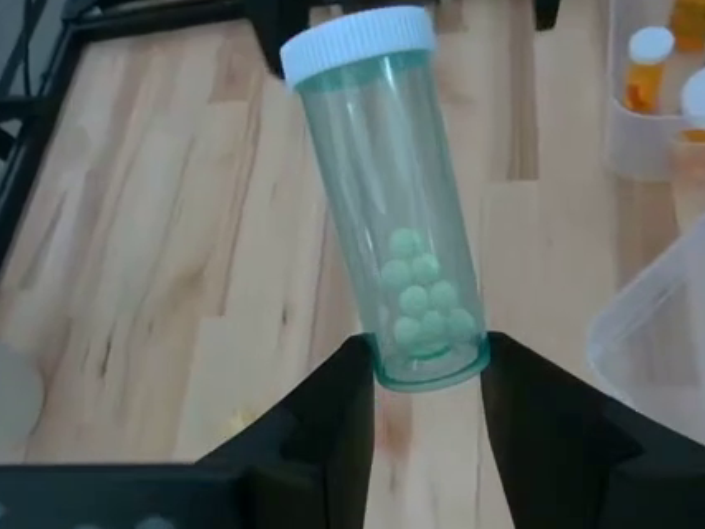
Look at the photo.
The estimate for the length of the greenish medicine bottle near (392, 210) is six centimetres.
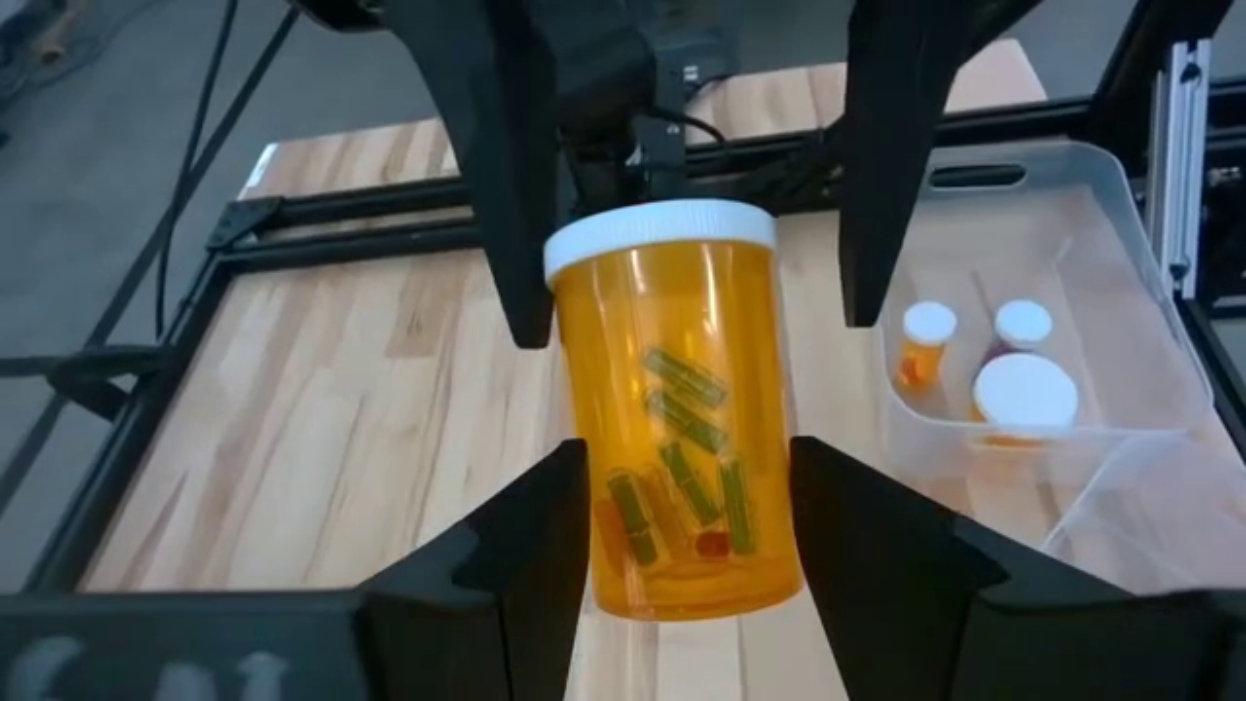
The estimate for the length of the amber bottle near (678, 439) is seven centimetres.
